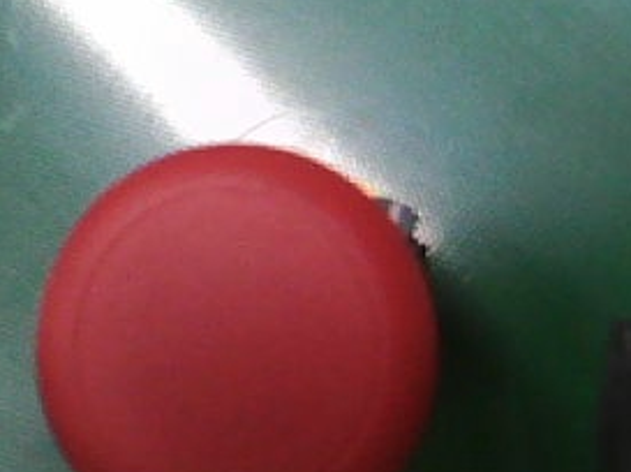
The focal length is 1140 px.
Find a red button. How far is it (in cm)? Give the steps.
Position in the image: (236, 322)
Edges: (38, 352), (435, 352)
Size in pixels = 435 - 38 = 397 px
True size ~ 4.2 cm
Depth = focal length * true size / size in pixels = 1140 * 4.2 / 397 = 12.1 cm
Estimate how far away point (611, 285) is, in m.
0.17
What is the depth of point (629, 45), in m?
0.18
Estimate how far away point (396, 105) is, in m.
0.18
